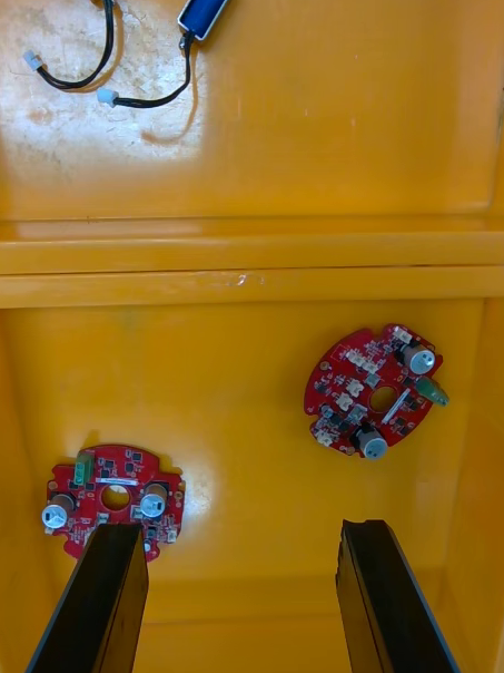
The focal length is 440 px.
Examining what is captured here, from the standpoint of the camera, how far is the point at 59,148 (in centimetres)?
23.5

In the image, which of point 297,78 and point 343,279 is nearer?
point 343,279

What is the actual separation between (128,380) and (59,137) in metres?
0.146

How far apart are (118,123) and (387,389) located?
22.5cm

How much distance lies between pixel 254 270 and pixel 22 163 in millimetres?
149

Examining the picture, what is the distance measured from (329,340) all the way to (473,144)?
13.9cm

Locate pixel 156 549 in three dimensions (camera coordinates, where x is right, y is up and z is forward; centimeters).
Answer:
(-6.7, -14.8, 30.4)

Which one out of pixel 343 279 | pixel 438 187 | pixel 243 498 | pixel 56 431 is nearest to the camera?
pixel 343 279

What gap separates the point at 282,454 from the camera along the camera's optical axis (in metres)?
0.300

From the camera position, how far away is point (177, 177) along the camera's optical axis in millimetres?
243

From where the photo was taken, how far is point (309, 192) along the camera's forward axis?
0.818ft

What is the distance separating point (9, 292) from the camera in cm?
19.6

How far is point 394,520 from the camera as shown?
324mm

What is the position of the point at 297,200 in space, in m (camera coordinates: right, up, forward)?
(0.026, 0.078, 0.250)

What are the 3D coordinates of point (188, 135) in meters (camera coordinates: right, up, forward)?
(-0.035, 0.110, 0.237)

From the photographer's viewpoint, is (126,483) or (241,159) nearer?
(241,159)

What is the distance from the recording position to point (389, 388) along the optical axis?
0.284 metres

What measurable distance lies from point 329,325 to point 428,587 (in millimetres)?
234

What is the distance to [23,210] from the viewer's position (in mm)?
244

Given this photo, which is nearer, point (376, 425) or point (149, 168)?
point (149, 168)

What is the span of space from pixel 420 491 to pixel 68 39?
0.356 m

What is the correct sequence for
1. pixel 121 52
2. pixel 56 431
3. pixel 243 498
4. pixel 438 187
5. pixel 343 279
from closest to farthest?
pixel 343 279 < pixel 121 52 < pixel 438 187 < pixel 56 431 < pixel 243 498

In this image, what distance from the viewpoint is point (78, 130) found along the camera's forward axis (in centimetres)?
23.3
